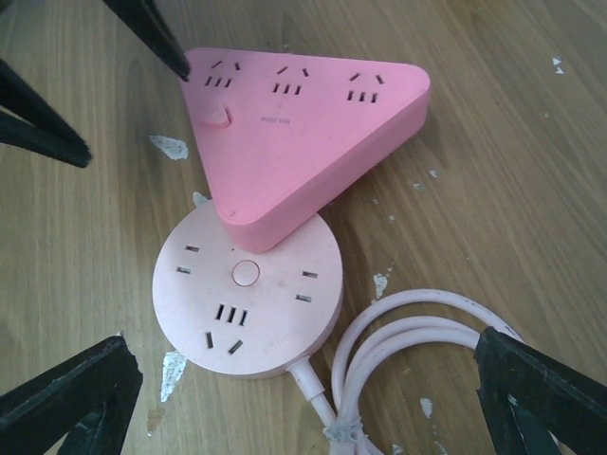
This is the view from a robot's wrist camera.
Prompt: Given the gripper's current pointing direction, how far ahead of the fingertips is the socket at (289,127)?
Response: 12.2 cm

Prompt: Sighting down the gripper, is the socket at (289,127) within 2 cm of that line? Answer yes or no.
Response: No

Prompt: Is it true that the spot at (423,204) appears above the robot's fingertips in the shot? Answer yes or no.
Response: Yes

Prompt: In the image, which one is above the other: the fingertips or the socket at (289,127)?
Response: The socket at (289,127)

